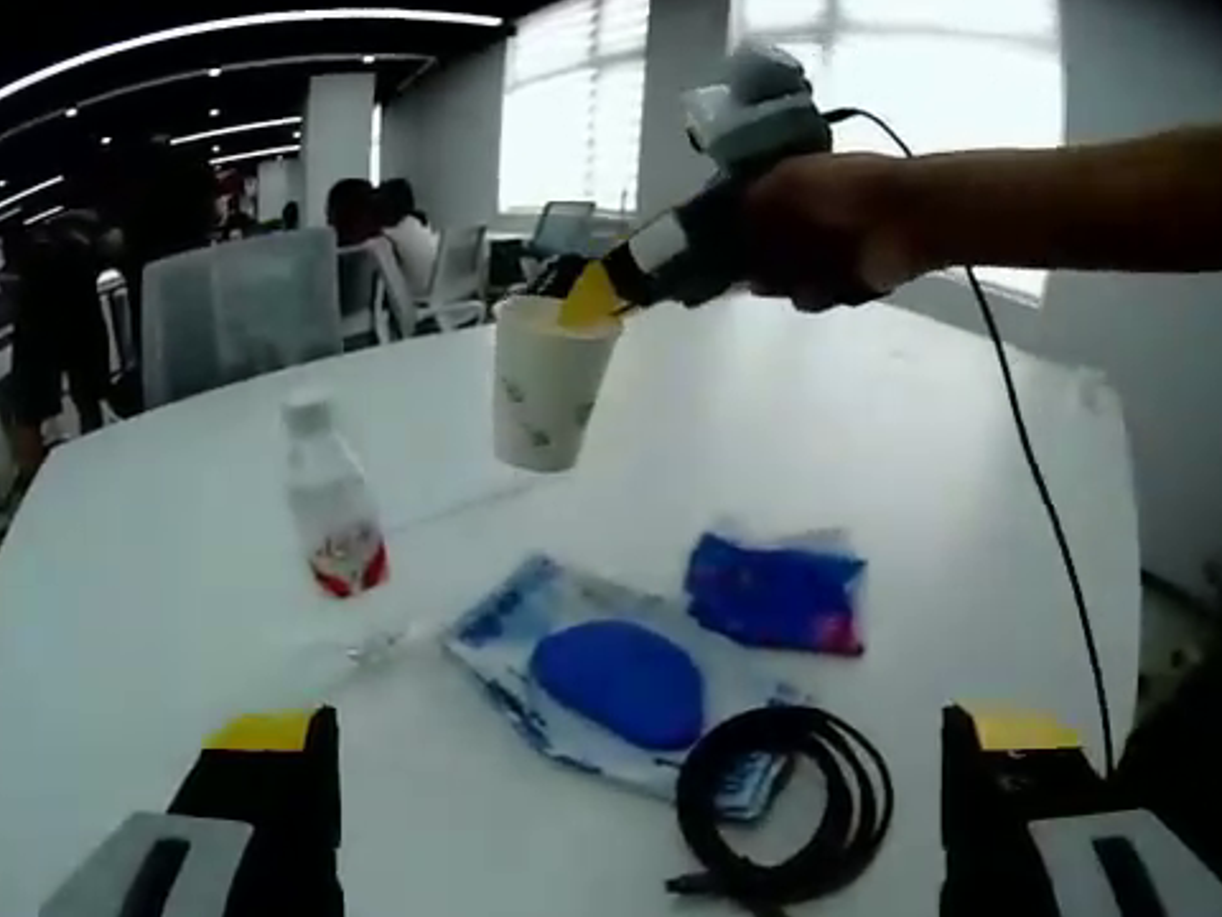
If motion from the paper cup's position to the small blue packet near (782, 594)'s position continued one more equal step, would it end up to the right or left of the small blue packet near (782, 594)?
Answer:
right
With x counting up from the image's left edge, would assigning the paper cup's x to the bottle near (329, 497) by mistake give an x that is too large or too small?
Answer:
too large
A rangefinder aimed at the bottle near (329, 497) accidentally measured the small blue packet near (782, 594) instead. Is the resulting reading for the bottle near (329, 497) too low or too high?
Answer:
too high
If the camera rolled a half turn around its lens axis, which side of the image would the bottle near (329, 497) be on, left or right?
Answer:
right
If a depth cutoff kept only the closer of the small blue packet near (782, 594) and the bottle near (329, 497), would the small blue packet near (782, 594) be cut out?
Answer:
yes
